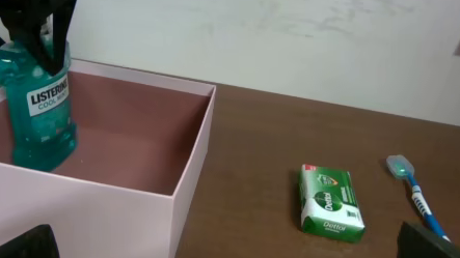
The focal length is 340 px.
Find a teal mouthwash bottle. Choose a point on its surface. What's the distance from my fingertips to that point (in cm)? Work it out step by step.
Where the fingertips would meet: pixel (218, 243), depth ≈ 9.5 cm
Teal mouthwash bottle: pixel (36, 89), depth ≈ 30.0 cm
Forward = object depth − fingertip depth = 30.0 − 9.5 = 20.5 cm
Right of the fingertips ≈ -16.3 cm
Down from the fingertips ≈ -6.2 cm
Distance = √(forward² + right² + down²) = √(20.5² + (-16.3)² + (-6.2)²) = 26.9 cm
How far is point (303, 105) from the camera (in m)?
0.600
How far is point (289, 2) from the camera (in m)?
0.551
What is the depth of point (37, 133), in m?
0.319
